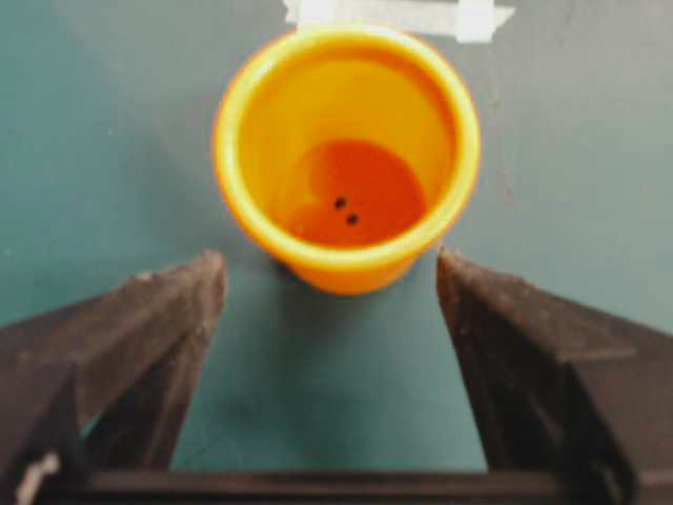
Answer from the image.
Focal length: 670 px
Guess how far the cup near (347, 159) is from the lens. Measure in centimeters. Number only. 18.3
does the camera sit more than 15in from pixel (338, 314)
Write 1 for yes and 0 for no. 0
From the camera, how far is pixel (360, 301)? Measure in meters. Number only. 0.190
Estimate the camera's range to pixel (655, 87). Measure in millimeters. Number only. 210
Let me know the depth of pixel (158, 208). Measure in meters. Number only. 0.202
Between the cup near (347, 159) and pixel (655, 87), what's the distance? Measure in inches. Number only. 4.1
